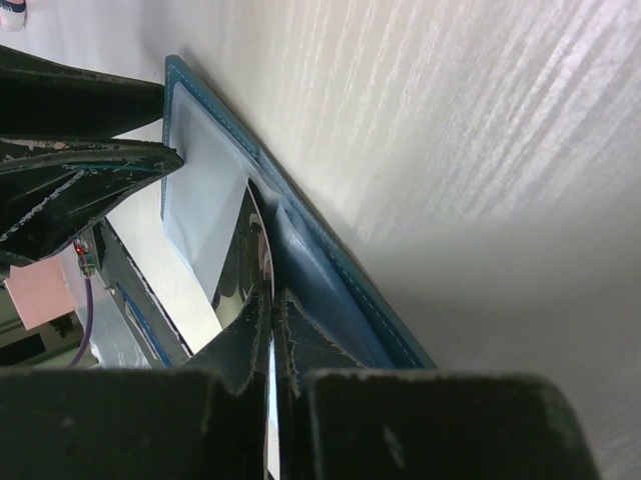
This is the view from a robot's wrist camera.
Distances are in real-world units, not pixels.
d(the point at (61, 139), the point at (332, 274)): 10.6 cm
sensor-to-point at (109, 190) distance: 16.8 cm
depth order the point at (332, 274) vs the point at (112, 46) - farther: the point at (112, 46)
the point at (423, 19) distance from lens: 8.6 cm
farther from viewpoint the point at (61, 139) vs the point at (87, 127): the point at (87, 127)
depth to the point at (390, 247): 11.4 cm
